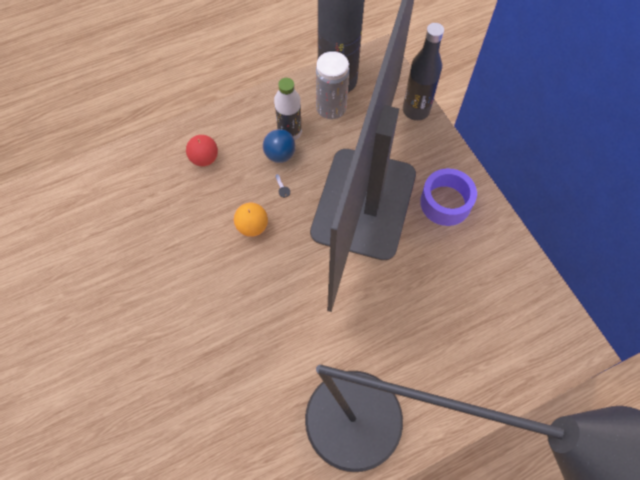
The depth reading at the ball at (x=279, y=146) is one thousand one hundred seventy-three millimetres.
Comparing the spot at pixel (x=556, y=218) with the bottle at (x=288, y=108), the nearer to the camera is the bottle at (x=288, y=108).
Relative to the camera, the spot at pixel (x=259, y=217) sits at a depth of one thousand one hundred sixteen millimetres.
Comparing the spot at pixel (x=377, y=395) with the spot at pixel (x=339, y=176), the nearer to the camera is the spot at pixel (x=377, y=395).
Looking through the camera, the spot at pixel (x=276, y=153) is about one thousand one hundred seventy-eight millimetres away.
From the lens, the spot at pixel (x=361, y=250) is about one thousand one hundred thirty-seven millimetres away.
